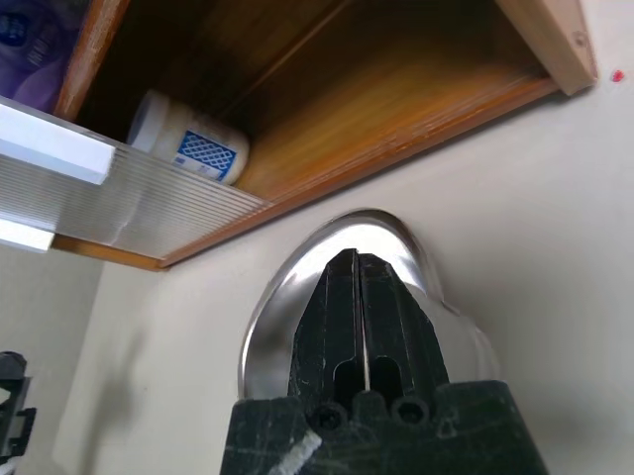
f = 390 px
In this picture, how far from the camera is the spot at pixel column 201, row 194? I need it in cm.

30.1 cm.

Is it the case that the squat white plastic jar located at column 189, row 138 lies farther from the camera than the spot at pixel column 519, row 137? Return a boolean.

True

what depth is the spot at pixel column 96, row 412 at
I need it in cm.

54.7 cm.

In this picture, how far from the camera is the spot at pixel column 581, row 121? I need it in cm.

17.4 cm.

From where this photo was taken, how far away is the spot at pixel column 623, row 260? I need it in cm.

14.9 cm.

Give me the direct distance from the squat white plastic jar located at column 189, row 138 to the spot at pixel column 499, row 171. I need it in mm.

249 mm.

